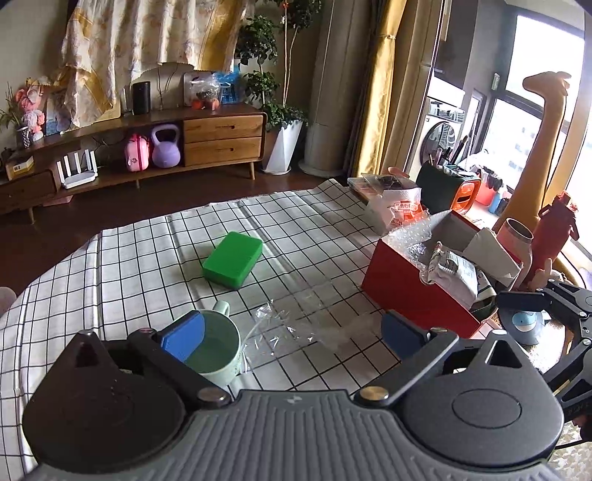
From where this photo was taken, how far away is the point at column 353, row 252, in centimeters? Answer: 52.8
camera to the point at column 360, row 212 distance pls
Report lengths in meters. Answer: 0.642
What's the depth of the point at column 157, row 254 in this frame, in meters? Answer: 0.457
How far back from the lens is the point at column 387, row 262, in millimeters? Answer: 396
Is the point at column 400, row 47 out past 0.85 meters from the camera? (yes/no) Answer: yes
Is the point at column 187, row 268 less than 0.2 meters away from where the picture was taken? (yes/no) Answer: no
